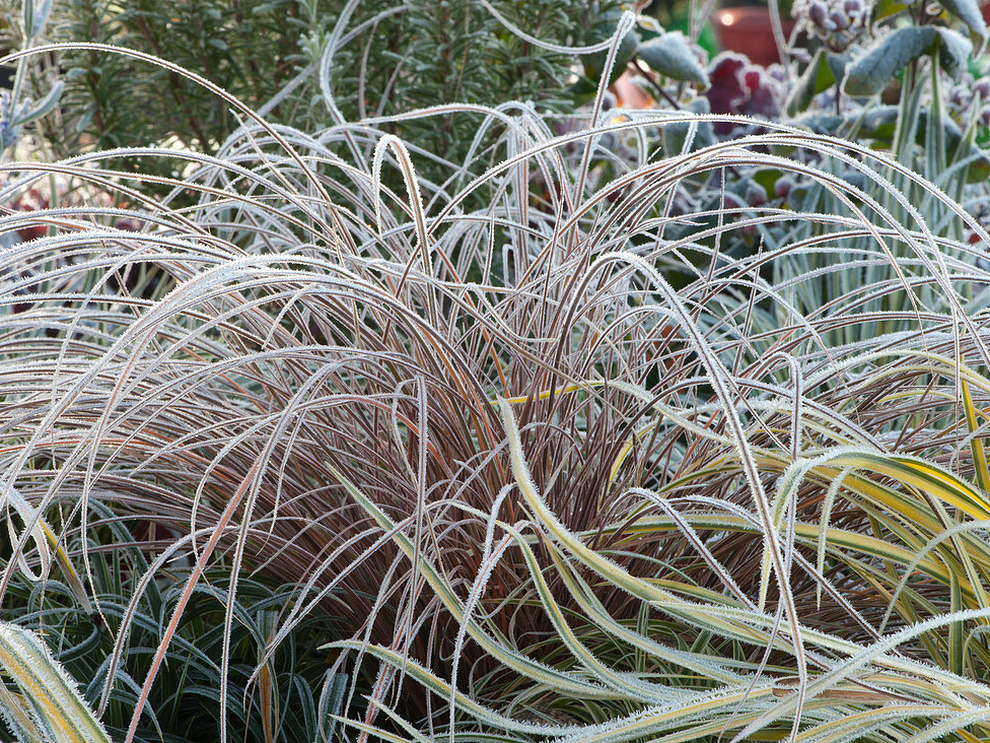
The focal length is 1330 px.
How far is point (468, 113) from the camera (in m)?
0.85
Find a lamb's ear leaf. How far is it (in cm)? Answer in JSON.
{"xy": [888, 59], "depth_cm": 84.8}
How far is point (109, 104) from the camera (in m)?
0.87
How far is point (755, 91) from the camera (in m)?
0.94
